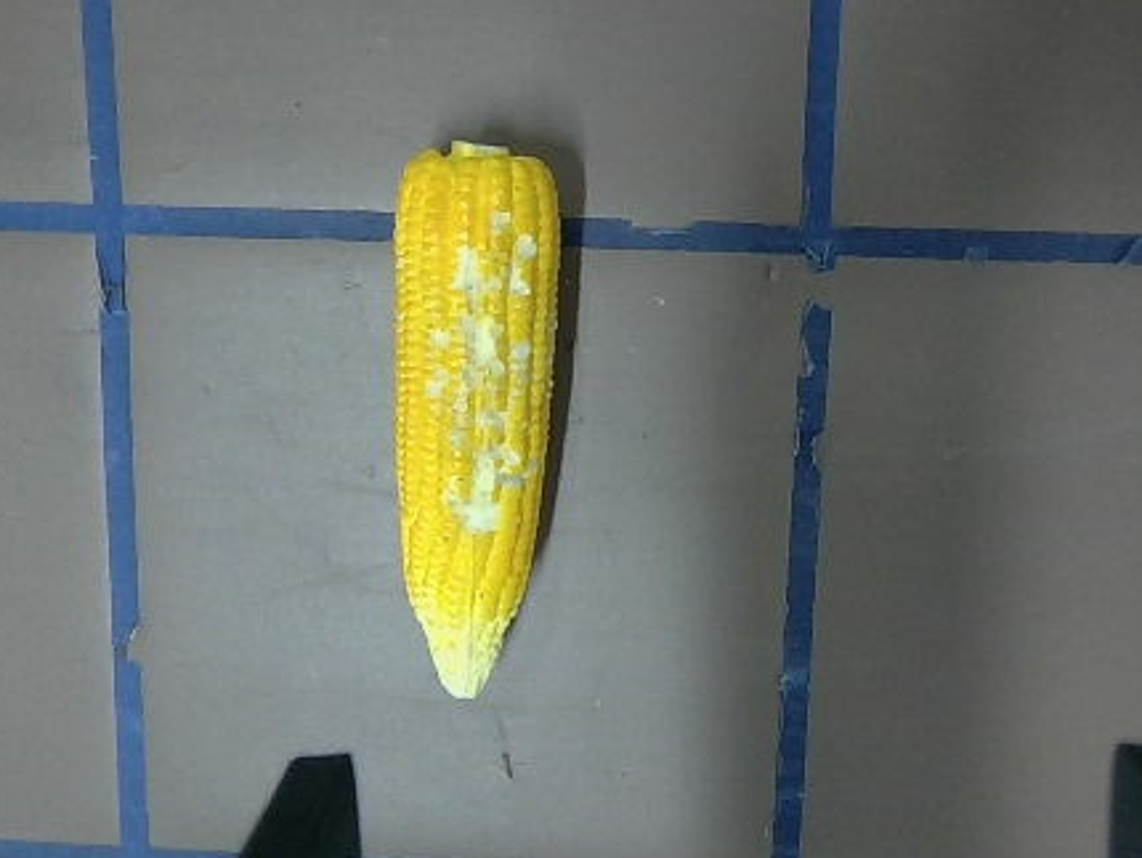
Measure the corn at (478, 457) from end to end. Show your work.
True size ≈ 18.1 cm
Edges: (478, 147), (478, 691)
Size in pixels = 691 − 147 = 544 px
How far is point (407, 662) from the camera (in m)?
0.44
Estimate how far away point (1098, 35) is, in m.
0.39
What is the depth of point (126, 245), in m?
0.41
